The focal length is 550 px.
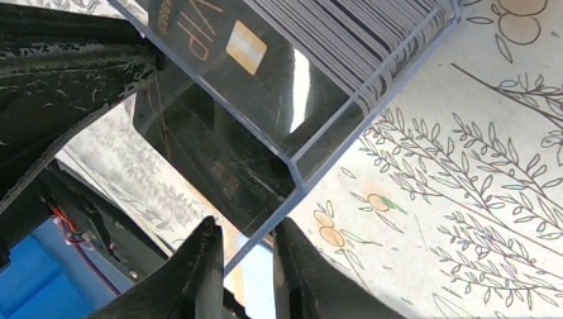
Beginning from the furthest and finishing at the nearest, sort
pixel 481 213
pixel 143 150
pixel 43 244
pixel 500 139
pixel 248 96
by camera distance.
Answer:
pixel 43 244
pixel 143 150
pixel 481 213
pixel 500 139
pixel 248 96

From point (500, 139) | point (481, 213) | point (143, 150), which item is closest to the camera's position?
point (500, 139)

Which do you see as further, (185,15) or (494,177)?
(494,177)

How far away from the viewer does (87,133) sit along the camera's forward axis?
0.35 meters

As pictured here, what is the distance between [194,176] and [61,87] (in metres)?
0.06

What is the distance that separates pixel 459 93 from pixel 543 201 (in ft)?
0.12

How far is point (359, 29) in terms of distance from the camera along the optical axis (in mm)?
108

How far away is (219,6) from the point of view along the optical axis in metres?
0.11

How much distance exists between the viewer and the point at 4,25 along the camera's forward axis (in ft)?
0.37

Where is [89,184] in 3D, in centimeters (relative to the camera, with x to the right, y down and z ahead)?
(-15.4, 2.0, 42.8)

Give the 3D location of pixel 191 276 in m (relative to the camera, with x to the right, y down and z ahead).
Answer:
(-0.016, 0.021, 0.097)

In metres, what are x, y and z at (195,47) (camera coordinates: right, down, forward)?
(-0.020, -0.025, 0.123)

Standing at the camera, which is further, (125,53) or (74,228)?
(74,228)

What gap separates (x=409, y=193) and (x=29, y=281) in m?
0.75

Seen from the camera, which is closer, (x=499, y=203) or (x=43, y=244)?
(x=499, y=203)

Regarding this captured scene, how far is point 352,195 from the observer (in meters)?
0.20

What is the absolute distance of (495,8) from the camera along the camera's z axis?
120 millimetres

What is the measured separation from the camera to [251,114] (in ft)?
0.40

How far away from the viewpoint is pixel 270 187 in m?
0.15

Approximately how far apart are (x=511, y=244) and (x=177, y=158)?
0.10 m

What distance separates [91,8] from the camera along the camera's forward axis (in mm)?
239

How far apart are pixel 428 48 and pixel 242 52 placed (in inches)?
1.54

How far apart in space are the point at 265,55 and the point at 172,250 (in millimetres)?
305
